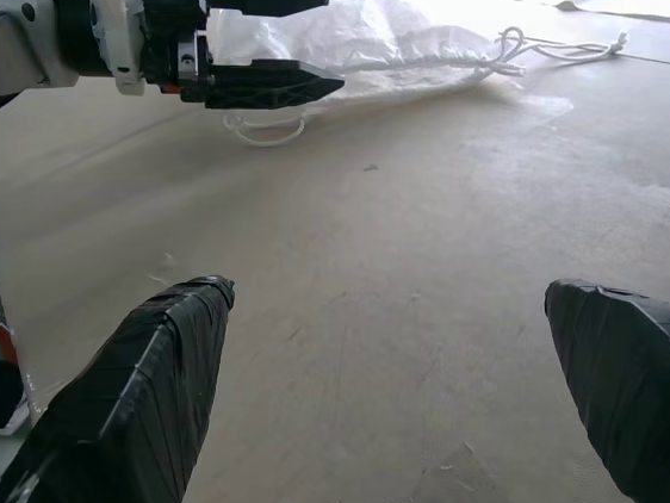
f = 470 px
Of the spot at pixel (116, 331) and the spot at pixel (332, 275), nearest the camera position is the spot at pixel (116, 331).
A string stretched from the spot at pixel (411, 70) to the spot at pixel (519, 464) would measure 250 mm.
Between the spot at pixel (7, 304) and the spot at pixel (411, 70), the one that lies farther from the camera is the spot at pixel (411, 70).
